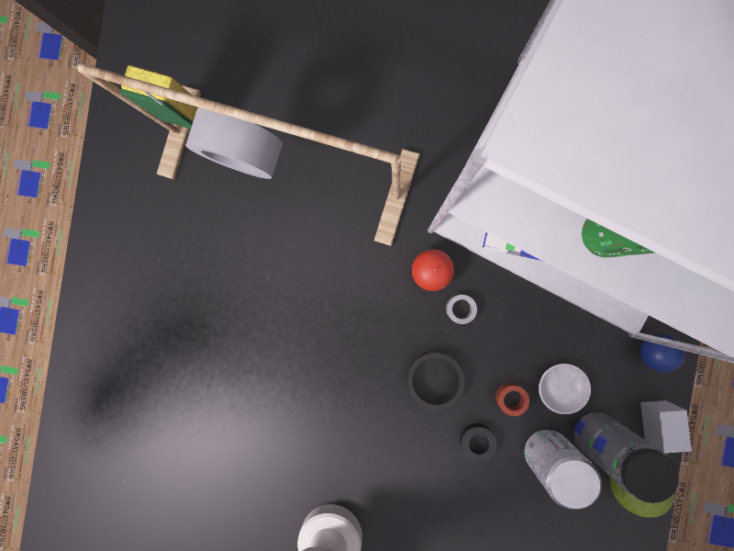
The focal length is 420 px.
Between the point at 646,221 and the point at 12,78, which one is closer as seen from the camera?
the point at 646,221

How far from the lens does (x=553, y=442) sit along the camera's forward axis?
0.626 meters

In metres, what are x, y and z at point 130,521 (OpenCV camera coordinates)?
(-0.417, 0.433, 0.734)

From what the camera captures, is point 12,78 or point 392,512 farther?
point 12,78

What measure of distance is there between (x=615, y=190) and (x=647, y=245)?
0.147 feet

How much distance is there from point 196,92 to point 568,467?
2.715ft

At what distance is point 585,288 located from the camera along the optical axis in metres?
0.662

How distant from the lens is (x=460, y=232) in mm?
677

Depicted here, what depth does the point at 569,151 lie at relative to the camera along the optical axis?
0.885 feet

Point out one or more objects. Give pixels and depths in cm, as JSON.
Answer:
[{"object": "sponge", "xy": [154, 107], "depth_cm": 58.7}]

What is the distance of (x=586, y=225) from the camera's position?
451 mm

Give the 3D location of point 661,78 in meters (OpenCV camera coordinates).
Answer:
(0.188, -0.126, 0.266)

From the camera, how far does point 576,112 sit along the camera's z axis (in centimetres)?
26.9

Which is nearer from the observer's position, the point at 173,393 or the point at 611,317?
the point at 611,317

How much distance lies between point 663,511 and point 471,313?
0.389m

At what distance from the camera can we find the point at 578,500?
57.0cm

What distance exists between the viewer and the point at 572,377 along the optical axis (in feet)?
2.209

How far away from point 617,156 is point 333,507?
66.6 centimetres
